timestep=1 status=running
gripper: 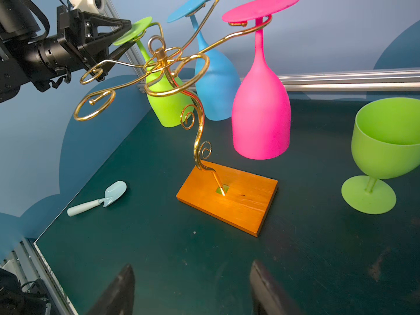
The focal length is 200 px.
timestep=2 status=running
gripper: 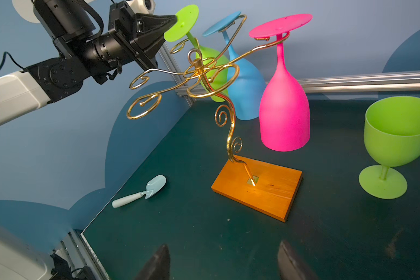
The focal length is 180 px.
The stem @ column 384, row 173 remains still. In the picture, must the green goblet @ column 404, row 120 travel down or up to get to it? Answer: down
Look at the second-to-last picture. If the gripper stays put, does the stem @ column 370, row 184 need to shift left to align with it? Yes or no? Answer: yes
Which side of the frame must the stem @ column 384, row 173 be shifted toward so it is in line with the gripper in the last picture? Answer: left
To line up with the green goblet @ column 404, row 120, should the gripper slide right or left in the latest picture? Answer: right
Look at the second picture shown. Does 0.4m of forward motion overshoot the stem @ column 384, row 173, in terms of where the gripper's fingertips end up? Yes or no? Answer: yes
